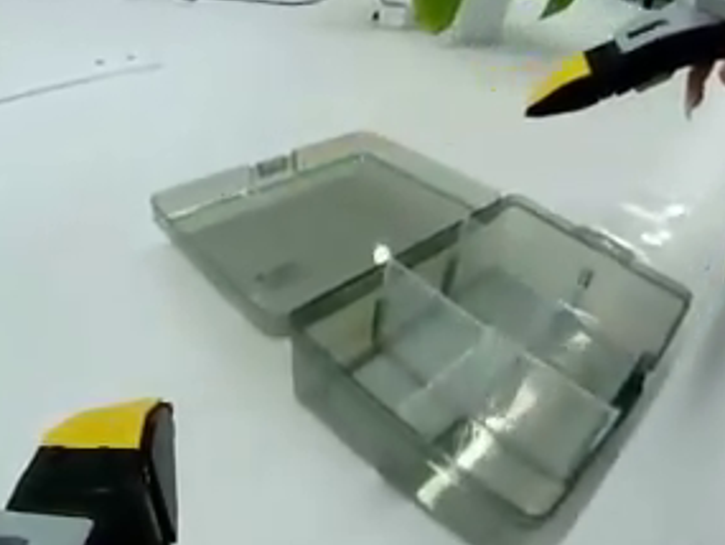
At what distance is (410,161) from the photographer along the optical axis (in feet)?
1.093

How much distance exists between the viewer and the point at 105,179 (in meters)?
0.322

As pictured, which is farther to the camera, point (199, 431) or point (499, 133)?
point (499, 133)

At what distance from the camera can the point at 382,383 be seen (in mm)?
235

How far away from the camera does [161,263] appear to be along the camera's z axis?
0.900ft

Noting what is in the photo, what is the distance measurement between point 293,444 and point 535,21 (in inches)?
36.75

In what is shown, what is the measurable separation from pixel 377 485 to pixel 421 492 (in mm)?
17

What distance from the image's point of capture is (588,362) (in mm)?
254

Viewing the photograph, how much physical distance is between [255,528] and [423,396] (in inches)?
3.74

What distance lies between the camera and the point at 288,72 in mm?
502

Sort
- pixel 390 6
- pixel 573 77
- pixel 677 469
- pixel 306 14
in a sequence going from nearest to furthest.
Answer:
1. pixel 677 469
2. pixel 573 77
3. pixel 306 14
4. pixel 390 6

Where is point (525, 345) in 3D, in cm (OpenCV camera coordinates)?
(8.0, 3.8, 26.1)

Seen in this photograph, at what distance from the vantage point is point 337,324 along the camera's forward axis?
0.738 feet

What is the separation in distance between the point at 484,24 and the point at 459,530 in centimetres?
66.1

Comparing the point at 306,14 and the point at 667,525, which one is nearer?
the point at 667,525

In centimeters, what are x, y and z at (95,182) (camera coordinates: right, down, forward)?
(-17.8, -5.0, 31.9)

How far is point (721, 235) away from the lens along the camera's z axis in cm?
36.8
